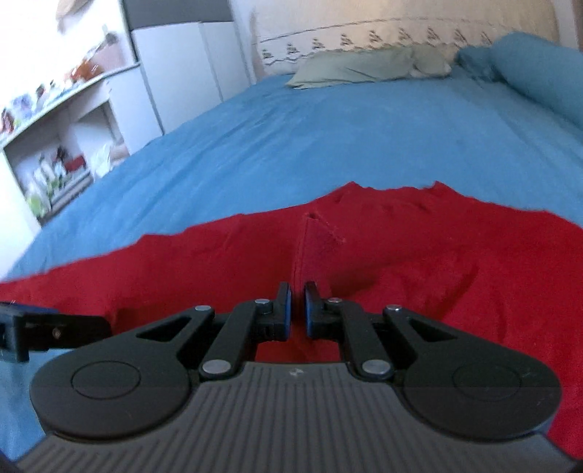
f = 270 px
<question>What depth would a depth sensor at the camera report for point x=482, y=52?</question>
<answer>Roughly 71 cm</answer>
<question>What depth would a depth sensor at the camera report for point x=469, y=41?</question>
<answer>Roughly 86 cm</answer>
<question>What depth would a depth sensor at the camera report for point x=515, y=288?</question>
<answer>Roughly 13 cm</answer>
